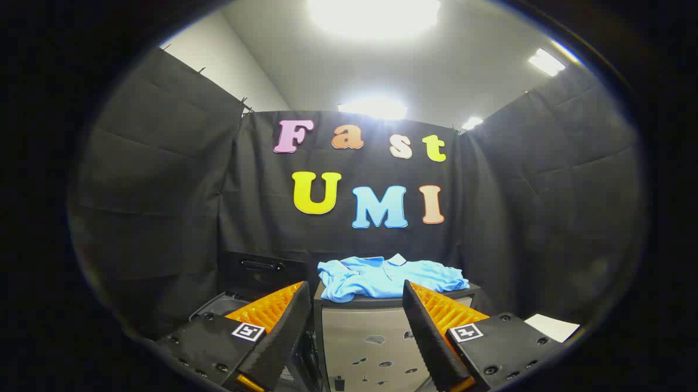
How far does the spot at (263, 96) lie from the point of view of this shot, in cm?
155.0 cm.
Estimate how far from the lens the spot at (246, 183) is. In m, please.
1.105 m.
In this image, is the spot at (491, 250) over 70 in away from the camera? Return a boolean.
False
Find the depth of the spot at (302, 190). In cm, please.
118.8 cm.
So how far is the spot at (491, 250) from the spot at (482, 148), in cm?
77.4 cm.
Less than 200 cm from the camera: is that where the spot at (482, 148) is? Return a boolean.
True
